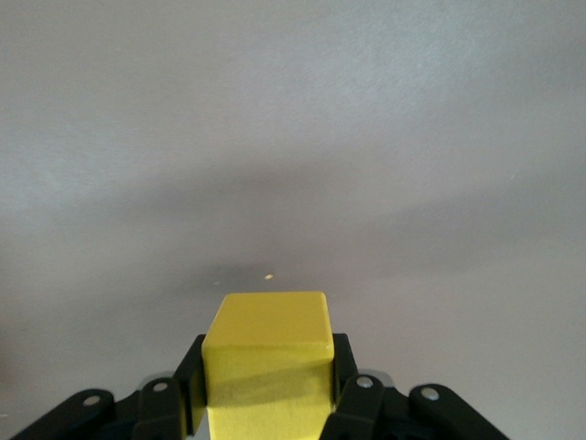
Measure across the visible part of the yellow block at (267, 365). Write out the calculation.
Real size ≈ 4.7 cm
Endpoints: (204, 365), (331, 365)
Size in the image = 331 - 204 = 127 px
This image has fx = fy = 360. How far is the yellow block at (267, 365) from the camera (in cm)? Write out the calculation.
Distance = focal length · real size / size in the image = 360 · 4.7 / 127 = 13.3 cm
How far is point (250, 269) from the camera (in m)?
0.30
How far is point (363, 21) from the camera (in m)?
0.24
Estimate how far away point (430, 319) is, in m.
0.30
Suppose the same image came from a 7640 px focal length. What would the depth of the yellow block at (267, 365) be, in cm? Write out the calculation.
Distance = focal length · real size / size in the image = 7640 · 4.7 / 127 = 282.7 cm
